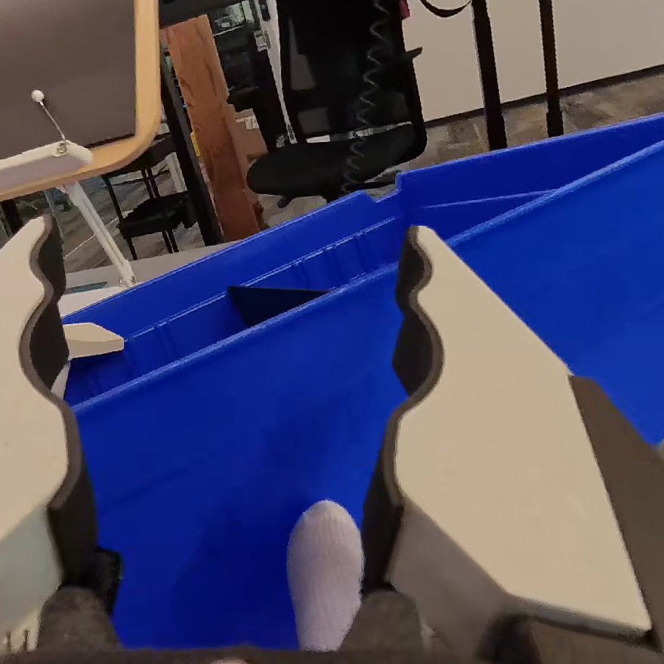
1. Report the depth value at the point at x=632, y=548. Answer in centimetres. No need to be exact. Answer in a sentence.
The camera's distance to the point at x=632, y=548 comes out to 7 cm.
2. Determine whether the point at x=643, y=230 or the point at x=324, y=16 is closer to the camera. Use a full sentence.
Between the point at x=324, y=16 and the point at x=643, y=230, the nearer to the camera turns out to be the point at x=643, y=230.
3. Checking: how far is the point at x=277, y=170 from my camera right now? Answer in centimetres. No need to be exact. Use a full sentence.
Along the camera's viewing axis, the point at x=277, y=170 is 199 cm out.
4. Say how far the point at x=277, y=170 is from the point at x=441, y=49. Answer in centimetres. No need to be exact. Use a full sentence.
The Euclidean distance from the point at x=277, y=170 to the point at x=441, y=49 measures 280 cm.
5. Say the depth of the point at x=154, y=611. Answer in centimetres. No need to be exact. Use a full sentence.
From the viewpoint of this photo, the point at x=154, y=611 is 14 cm away.
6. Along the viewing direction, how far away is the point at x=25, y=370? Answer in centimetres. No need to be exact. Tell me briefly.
The depth of the point at x=25, y=370 is 8 cm.
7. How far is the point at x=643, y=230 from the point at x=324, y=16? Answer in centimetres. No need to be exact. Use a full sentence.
The segment joining the point at x=643, y=230 and the point at x=324, y=16 has a length of 214 cm.
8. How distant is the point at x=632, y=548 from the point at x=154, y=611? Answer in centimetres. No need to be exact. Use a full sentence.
The point at x=154, y=611 and the point at x=632, y=548 sit about 11 cm from each other.
